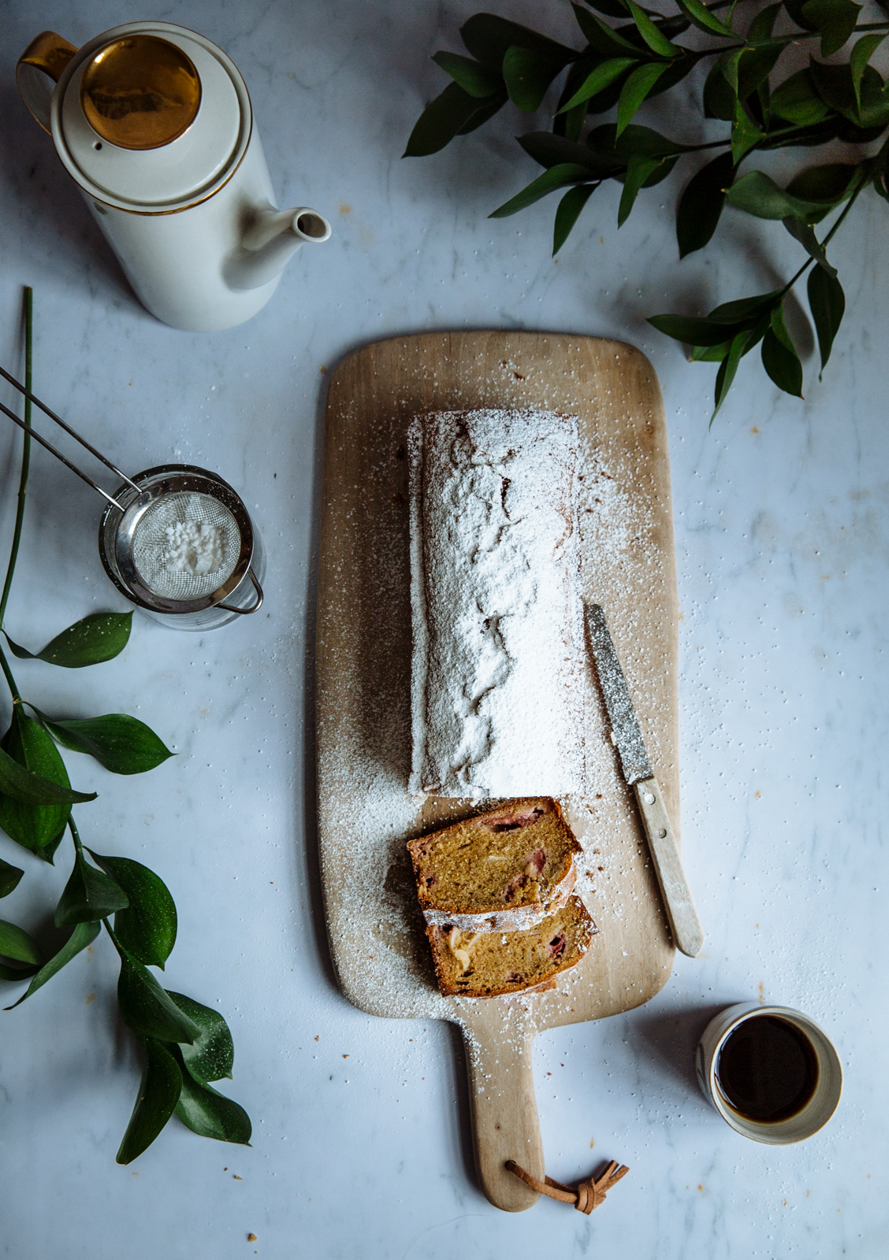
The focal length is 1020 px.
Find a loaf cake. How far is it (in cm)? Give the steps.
Position in the image: (496, 604)
Edges: (492, 411), (504, 797)
Size in pixels = √((504 - 492)² + (797 - 411)²) = 386 px
Actual size ≈ 21.1 cm
Depth = focal length · actual size / size in pixels = 1020 · 21.1 / 386 = 55.8 cm
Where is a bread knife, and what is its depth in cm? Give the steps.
Position in the image: (645, 785)
Edges: (589, 604), (693, 957)
Size in pixels = √((693 - 589)² + (957 - 604)²) = 368 px
Actual size ≈ 22.0 cm
Depth = focal length · actual size / size in pixels = 1020 · 22.0 / 368 = 61.0 cm
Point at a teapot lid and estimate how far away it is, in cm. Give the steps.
Position in the image: (150, 117)
Edges: (52, 110), (251, 125)
Size in pixels = √((251 - 52)² + (125 - 110)²) = 200 px
Actual size ≈ 9.3 cm
Depth = focal length · actual size / size in pixels = 1020 · 9.3 / 200 = 47.4 cm
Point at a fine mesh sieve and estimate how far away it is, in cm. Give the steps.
Position in the image: (182, 547)
Edges: (123, 485), (247, 611)
Size in pixels = √((247 - 123)² + (611 - 485)²) = 177 px
Actual size ≈ 10.2 cm
Depth = focal length · actual size / size in pixels = 1020 · 10.2 / 177 = 58.8 cm
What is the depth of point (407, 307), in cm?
63.1
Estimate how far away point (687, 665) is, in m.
0.634
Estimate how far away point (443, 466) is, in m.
0.568
